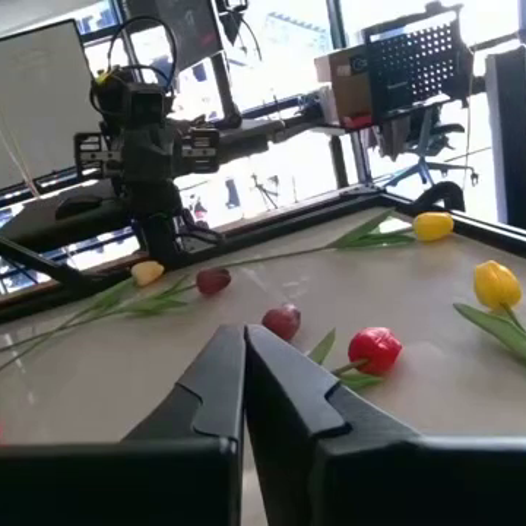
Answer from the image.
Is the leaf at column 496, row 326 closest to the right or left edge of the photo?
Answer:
right
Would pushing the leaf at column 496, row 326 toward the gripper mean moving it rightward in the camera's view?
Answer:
no
